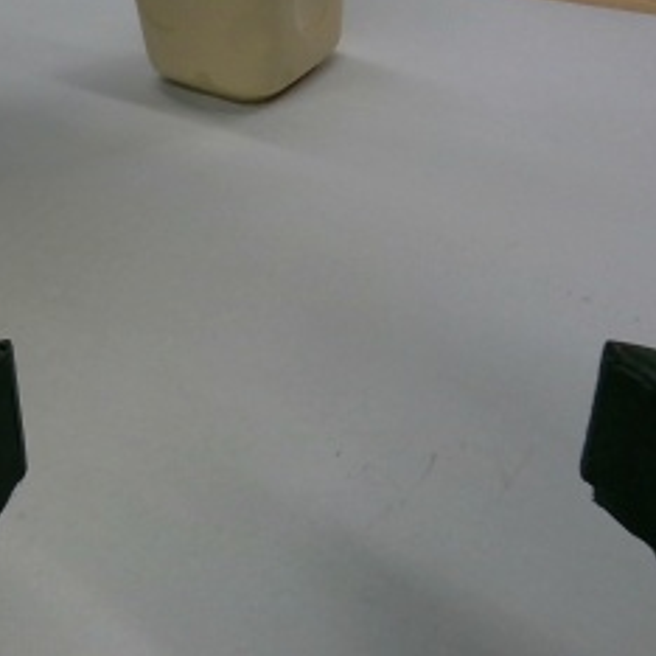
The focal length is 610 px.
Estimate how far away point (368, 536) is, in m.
0.142
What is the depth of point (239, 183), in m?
0.248
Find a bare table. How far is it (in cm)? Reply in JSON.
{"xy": [284, 267], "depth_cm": 21.1}
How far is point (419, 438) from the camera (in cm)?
16.0
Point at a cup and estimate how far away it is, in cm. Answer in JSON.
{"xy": [242, 37], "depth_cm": 26.2}
